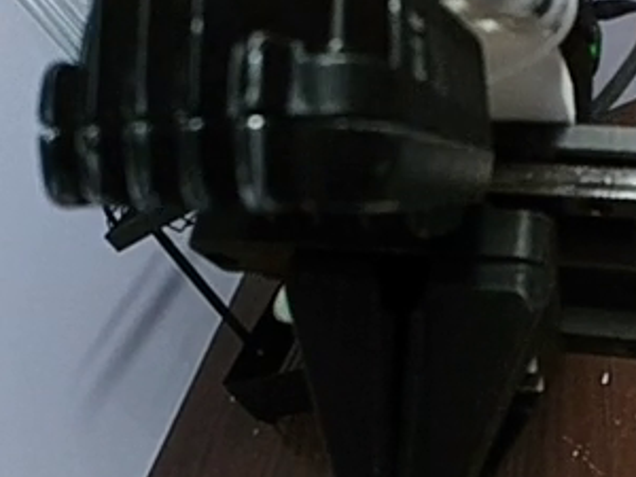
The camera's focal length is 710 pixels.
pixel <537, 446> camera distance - 18 inches
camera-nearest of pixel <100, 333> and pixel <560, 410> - pixel <560, 410>
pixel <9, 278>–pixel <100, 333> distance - 5 inches
